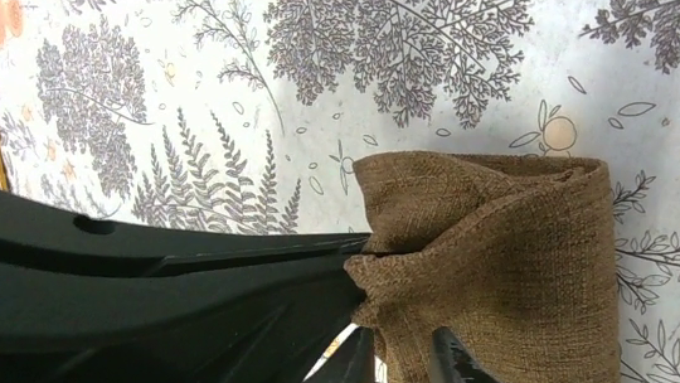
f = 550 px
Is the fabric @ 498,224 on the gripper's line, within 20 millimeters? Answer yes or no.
no

